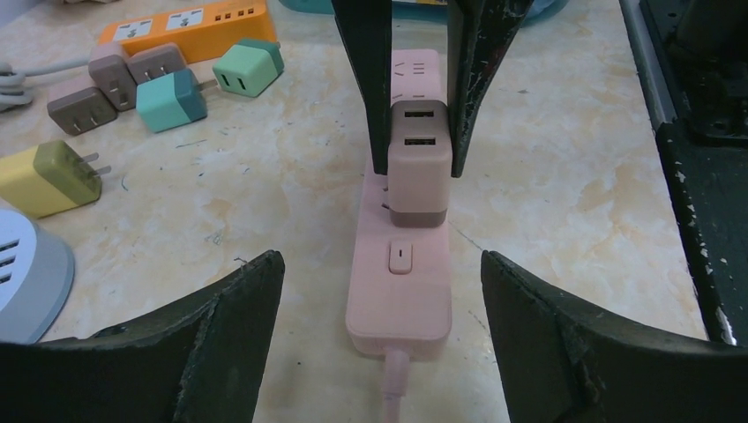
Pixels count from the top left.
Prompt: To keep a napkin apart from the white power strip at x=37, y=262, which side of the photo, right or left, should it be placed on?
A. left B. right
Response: B.

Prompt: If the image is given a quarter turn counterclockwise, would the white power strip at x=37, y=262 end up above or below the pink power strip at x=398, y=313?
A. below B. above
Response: A.

